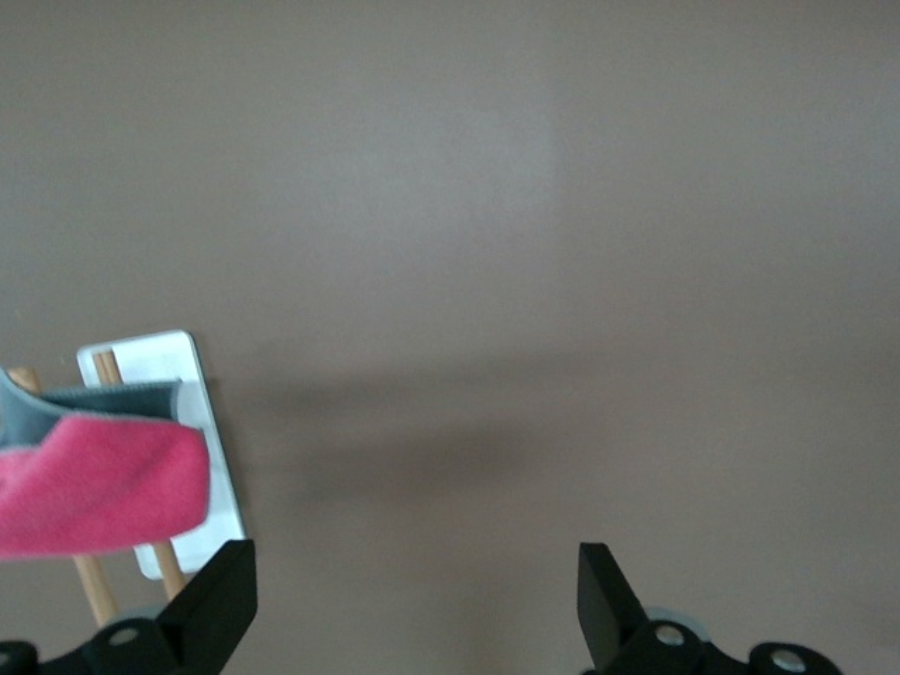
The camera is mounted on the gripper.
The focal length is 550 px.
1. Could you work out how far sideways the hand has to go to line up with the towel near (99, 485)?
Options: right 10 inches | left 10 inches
left 10 inches
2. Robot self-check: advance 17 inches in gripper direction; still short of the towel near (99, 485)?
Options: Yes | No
No
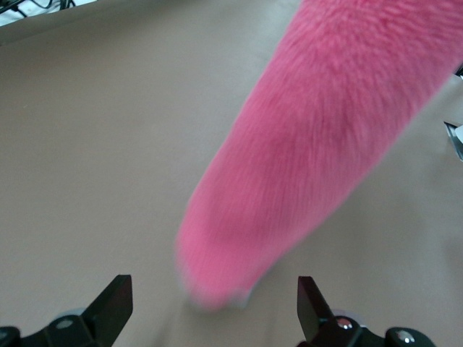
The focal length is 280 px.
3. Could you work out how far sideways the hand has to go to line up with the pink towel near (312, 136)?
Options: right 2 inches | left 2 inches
right 2 inches
